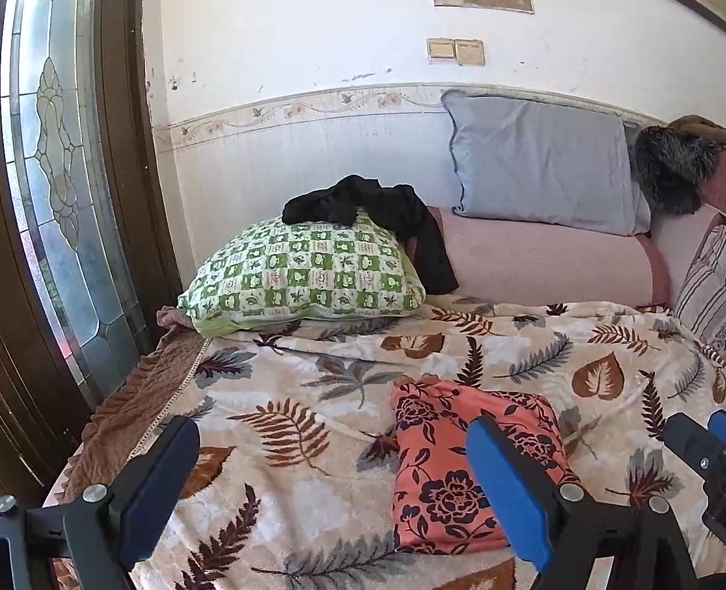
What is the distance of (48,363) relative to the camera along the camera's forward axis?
62.8 cm

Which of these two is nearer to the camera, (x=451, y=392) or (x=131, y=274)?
(x=451, y=392)

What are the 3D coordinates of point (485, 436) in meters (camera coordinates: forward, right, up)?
(0.102, 0.040, -0.044)

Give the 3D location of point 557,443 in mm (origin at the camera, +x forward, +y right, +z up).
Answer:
(385, 263, -188)

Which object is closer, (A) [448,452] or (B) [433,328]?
(A) [448,452]

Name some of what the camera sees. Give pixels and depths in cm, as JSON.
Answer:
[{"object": "leaf-print blanket", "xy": [309, 478], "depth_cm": 40.4}]

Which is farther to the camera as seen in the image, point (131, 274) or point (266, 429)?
point (131, 274)

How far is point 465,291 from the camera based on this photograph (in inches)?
32.82

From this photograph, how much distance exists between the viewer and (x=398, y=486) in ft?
1.153

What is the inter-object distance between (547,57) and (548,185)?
458 millimetres

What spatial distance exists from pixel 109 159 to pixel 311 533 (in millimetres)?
1140

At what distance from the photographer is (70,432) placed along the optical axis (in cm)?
66.7

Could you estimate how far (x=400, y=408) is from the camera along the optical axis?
1.566 ft

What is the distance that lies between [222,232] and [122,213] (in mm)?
395

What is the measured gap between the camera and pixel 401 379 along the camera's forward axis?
1.842ft

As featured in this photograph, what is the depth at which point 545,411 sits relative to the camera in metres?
0.435

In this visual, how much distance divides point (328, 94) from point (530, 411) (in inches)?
39.79

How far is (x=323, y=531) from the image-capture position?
0.334 metres
